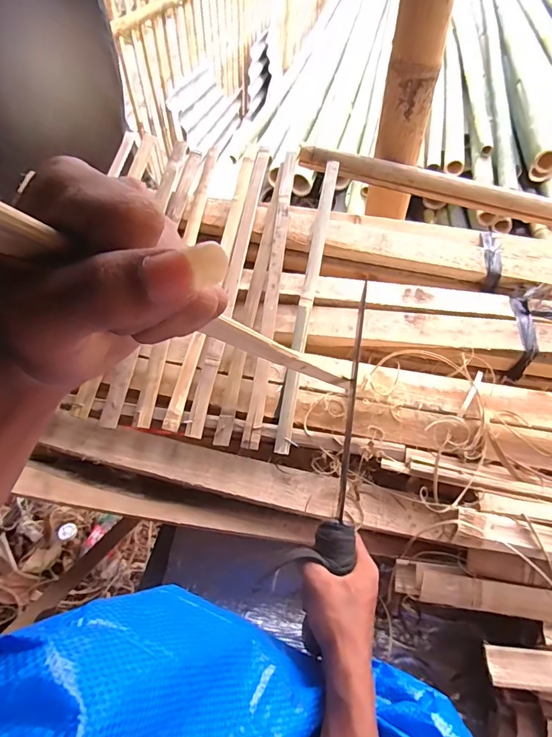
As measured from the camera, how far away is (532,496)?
0.491m

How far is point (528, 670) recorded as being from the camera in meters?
0.434

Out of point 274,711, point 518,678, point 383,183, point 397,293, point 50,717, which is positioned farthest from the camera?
point 383,183

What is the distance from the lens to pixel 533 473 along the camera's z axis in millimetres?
510

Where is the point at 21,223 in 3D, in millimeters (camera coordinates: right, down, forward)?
(-71, -40, 124)

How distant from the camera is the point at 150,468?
1.862 ft

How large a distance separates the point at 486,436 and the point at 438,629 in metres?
0.253

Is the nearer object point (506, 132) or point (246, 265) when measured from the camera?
point (246, 265)

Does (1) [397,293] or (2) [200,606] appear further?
(1) [397,293]

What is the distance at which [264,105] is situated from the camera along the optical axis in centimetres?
218.1

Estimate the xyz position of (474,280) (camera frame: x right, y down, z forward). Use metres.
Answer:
(0.299, -0.133, 0.647)

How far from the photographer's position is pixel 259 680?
0.344 m

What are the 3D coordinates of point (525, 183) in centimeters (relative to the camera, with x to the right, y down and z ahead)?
(90.9, -67.3, 154.7)

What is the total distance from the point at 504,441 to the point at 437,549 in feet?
0.489

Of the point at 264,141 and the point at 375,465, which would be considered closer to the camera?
the point at 375,465

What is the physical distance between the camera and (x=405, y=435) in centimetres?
54.5

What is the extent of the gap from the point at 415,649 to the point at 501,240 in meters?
0.588

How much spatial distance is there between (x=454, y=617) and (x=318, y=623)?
0.258 meters

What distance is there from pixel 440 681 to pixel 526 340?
1.425 feet

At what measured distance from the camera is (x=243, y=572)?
0.599m

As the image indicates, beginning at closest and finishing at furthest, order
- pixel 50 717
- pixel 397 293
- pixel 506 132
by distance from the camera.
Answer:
pixel 50 717, pixel 397 293, pixel 506 132

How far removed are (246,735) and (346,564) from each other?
6.22 inches

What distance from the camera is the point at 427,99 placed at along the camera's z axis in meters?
0.692
